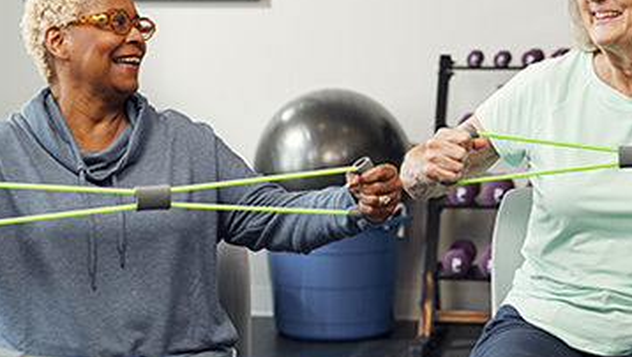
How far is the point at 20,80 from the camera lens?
6171 mm

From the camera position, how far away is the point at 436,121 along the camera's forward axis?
558cm

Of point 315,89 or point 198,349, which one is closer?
point 198,349

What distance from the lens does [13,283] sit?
2.54 metres

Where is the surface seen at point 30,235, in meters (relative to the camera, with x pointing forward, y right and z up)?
(2.56, -0.51, -0.10)

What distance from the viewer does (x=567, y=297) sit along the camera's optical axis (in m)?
2.60

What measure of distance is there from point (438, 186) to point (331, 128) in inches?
99.7

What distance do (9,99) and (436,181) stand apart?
12.6 ft

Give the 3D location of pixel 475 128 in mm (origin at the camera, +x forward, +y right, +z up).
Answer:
(2765, 301, 94)

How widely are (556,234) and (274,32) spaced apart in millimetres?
3473

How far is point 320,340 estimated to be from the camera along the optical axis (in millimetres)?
5644

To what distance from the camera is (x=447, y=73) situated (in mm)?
5566

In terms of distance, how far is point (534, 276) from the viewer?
2671 millimetres

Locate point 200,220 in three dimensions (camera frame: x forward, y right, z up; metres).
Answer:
(2.61, -0.21, -0.07)

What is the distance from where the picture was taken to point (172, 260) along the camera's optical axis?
2.58 m

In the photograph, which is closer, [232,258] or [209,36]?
[232,258]

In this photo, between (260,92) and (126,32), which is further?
(260,92)

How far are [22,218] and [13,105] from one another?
381 centimetres

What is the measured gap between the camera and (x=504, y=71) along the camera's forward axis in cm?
582

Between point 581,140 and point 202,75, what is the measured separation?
3.53 metres

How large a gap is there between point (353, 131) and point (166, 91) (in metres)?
1.14
